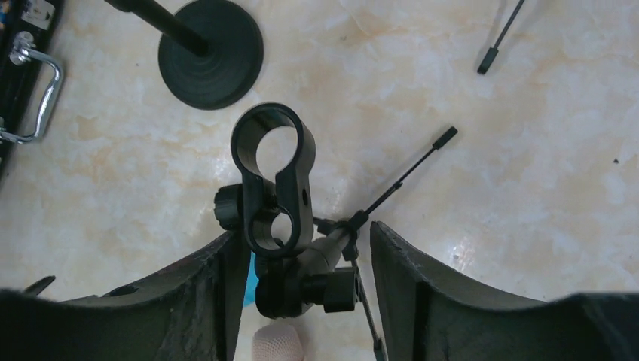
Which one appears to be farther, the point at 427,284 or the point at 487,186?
the point at 487,186

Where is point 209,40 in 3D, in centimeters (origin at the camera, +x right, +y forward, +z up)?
(-10.6, 31.0, 13.7)

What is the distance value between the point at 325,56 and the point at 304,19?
0.042 metres

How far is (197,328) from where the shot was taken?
0.077 meters

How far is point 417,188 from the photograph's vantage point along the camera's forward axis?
28.8 cm

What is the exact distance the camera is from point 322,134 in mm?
306

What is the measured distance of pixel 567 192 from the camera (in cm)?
26.3

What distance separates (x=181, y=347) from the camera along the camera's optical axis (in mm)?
68

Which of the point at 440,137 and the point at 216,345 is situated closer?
the point at 216,345

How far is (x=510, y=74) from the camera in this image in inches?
10.76

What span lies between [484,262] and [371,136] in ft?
0.477

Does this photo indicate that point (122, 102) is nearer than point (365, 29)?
No

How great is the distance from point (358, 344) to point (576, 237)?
205 mm

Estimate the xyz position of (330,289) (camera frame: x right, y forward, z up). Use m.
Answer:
(0.003, 0.106, -0.035)

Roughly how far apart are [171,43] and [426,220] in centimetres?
29.7

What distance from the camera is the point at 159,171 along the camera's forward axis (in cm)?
34.1

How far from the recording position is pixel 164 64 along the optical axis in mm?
325

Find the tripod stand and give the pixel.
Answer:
(331, 256)
